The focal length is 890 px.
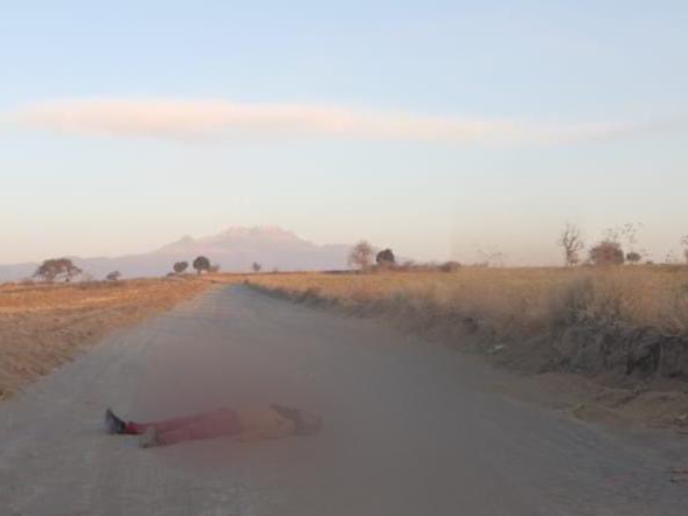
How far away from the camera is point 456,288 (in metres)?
29.3

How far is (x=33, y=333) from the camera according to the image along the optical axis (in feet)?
86.0

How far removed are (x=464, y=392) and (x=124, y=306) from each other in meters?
39.4

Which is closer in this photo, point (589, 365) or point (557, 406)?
point (557, 406)

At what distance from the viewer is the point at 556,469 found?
8.65 metres

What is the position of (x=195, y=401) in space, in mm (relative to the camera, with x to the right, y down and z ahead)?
(-2227, 2148, 13331)

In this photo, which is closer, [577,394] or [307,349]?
[577,394]

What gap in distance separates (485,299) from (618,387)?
987cm

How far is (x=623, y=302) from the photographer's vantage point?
16.2 m

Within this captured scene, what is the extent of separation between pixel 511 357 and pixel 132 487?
11.8 metres

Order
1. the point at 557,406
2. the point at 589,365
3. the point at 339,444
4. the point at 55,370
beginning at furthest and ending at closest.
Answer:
the point at 55,370 → the point at 589,365 → the point at 557,406 → the point at 339,444

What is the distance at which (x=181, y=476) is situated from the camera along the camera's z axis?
8366mm

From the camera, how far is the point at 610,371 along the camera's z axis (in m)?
14.7

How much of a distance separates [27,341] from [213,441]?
14.4 meters

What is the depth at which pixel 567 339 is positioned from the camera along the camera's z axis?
1695 centimetres

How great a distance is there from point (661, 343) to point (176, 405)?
7.46m

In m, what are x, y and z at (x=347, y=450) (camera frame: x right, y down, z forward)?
(0.04, 2.04, 9.41)

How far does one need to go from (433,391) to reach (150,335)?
16.0 meters

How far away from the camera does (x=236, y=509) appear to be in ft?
23.5

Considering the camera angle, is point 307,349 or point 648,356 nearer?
point 648,356

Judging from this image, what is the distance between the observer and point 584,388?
46.9 feet

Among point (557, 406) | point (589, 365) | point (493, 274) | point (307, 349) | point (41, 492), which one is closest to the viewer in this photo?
point (41, 492)

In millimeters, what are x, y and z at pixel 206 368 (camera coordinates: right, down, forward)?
(-2762, 2212, 17796)
